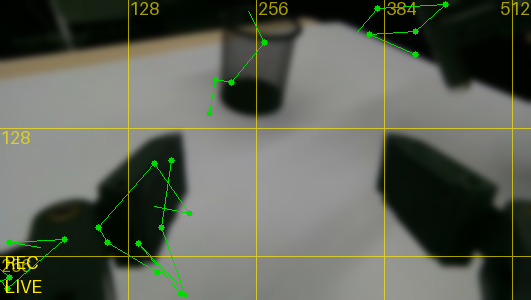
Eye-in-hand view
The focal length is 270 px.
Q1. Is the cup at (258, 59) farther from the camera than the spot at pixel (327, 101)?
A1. no

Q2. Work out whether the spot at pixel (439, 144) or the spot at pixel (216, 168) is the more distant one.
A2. the spot at pixel (439, 144)

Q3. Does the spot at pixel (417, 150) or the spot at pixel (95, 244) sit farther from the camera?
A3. the spot at pixel (417, 150)

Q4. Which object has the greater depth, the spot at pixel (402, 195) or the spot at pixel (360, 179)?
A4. the spot at pixel (360, 179)

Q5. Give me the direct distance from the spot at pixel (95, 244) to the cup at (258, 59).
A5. 0.256 meters

